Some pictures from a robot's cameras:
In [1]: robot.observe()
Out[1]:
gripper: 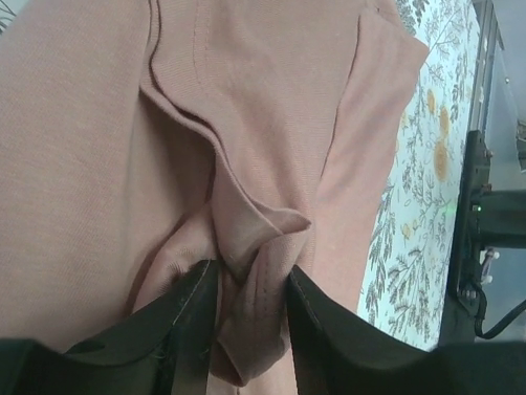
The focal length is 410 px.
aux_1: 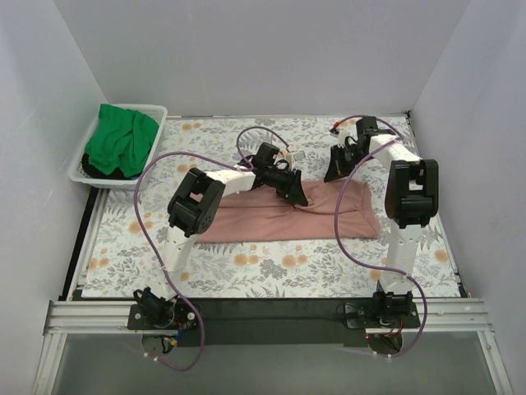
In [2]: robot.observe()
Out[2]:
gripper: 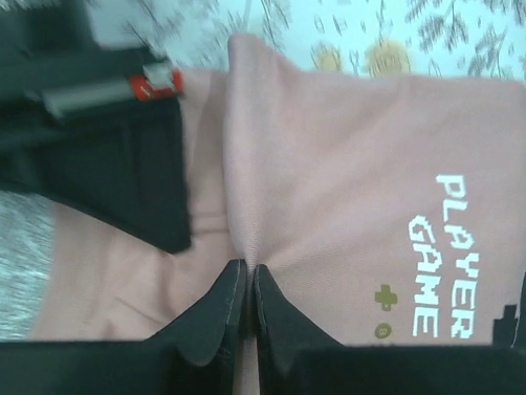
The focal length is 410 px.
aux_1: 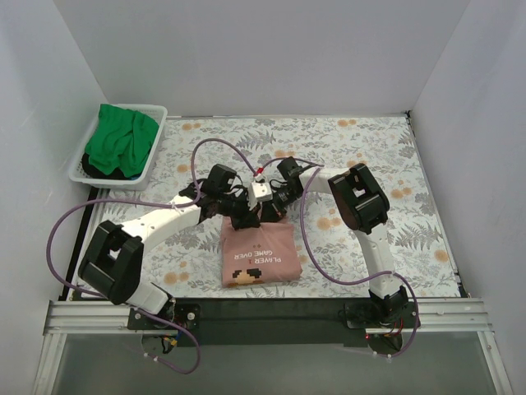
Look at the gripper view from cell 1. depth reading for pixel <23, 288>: 4 inches.
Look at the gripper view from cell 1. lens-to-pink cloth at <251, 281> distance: 5 inches.
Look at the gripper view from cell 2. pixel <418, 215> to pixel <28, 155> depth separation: 3 inches.
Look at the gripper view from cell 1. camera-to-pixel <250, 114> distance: 6 inches.
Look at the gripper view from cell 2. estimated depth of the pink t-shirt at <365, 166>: 9 inches.
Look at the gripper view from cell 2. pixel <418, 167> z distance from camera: 9 inches.
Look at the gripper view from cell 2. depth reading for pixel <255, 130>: 7 inches.
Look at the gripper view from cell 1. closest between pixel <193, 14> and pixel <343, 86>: Pixel <193, 14>.
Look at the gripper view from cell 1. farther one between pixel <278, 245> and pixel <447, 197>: Pixel <447, 197>.
